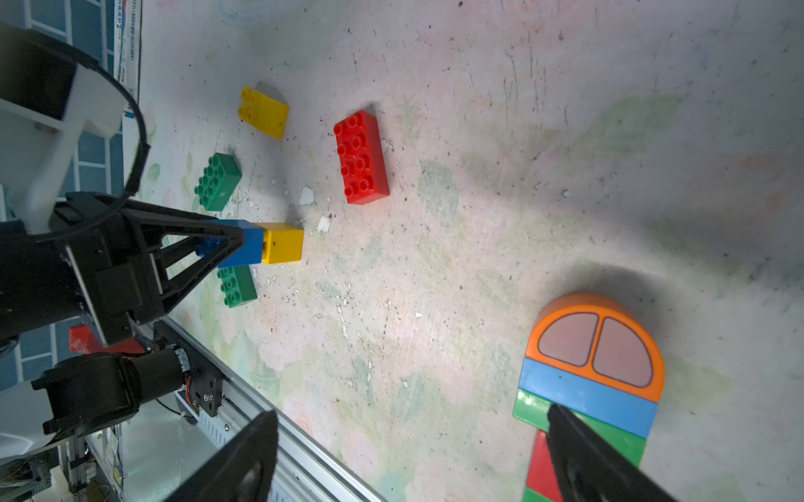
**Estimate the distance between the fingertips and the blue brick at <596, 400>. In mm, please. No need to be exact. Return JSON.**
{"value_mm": 119}

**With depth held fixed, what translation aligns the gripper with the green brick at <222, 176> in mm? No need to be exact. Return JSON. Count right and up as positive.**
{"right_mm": -222, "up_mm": 19}

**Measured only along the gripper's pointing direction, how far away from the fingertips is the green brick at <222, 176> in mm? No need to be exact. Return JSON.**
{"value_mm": 279}

